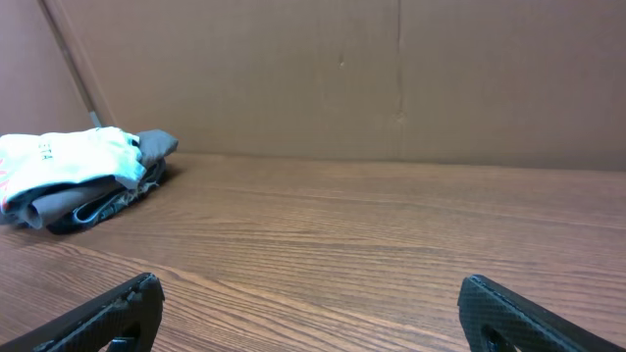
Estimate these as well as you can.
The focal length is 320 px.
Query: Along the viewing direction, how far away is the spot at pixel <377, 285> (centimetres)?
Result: approx. 35 centimetres
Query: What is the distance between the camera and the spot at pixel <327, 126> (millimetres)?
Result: approx. 649 millimetres
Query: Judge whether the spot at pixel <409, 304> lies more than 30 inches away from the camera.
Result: no
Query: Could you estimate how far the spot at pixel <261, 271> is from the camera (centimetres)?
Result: approx. 39 centimetres
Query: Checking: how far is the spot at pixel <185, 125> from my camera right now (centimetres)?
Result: approx. 80 centimetres
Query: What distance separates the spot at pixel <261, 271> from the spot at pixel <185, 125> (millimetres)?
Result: approx. 546 millimetres
